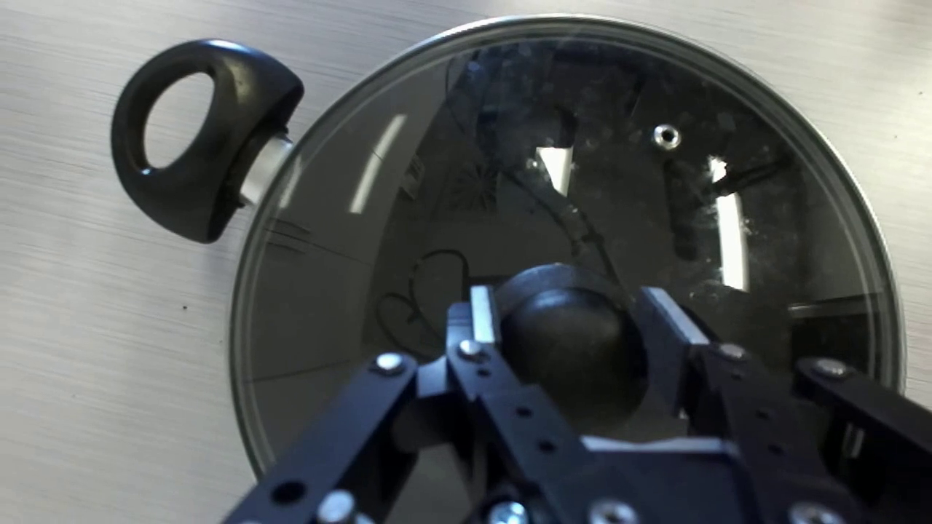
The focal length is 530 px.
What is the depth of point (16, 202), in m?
0.331
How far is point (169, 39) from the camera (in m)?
0.330
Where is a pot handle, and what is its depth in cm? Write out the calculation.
Location: (186, 191)
Edge pixels: (137, 205), (259, 51)
Size in pixels = sqrt((259 - 137)**2 + (205 - 51)**2) = 196 px
Actual size ~ 8.6 cm
Depth = focal length * actual size / size in pixels = 530 * 8.6 / 196 = 23.3 cm
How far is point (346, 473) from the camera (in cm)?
8.7
